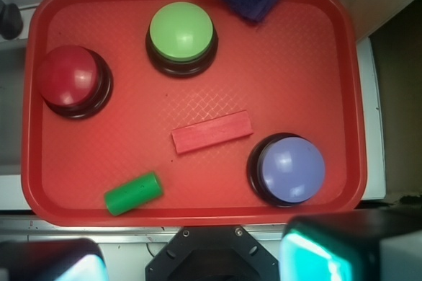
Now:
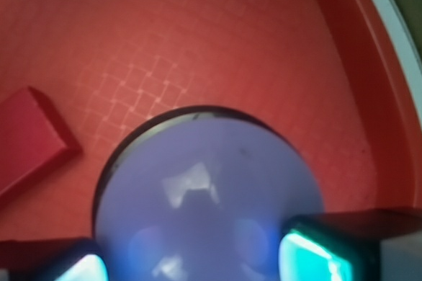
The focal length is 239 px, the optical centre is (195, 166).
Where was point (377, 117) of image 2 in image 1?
[352, 158]
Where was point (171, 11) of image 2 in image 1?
[291, 99]
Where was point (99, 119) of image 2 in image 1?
[258, 127]
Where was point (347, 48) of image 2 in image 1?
[349, 130]
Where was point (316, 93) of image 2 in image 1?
[332, 142]
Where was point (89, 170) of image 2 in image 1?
[249, 142]
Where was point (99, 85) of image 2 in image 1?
[261, 116]
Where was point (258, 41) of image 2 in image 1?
[318, 118]
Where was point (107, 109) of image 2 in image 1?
[261, 125]
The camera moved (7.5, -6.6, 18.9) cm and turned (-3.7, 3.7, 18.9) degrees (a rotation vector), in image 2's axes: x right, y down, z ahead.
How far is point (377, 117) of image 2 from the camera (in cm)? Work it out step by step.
In image 1: (352, 158)
Lens distortion: too large to triangulate
Depth ≈ 10.0 cm
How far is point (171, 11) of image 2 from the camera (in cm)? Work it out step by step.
In image 1: (291, 99)
Lens distortion: too large to triangulate
Depth ≈ 10.1 cm
